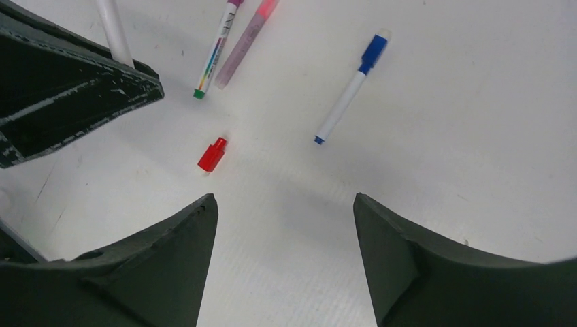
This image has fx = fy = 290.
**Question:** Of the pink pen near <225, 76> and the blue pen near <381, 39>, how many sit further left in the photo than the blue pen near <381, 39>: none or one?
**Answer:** one

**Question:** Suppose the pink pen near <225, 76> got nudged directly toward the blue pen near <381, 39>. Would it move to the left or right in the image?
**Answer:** right

